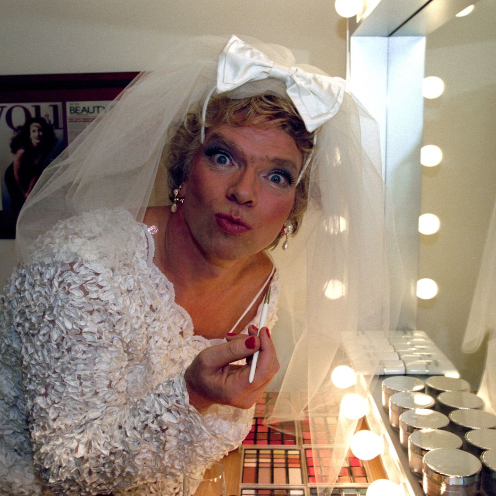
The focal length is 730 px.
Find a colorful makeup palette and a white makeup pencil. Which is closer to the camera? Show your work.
Colorful makeup palette: pixel (273, 466), depth ≈ 112.9 cm
White makeup pencil: pixel (259, 327), depth ≈ 99.2 cm
Compare the depths: 99.2 < 112.9
Closer: white makeup pencil
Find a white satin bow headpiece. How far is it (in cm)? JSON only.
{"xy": [295, 79], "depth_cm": 98.0}
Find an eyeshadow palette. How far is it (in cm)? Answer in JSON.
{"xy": [346, 470], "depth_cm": 109.4}
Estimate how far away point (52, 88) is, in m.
1.45
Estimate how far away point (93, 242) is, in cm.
94.2
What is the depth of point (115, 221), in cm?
99.5
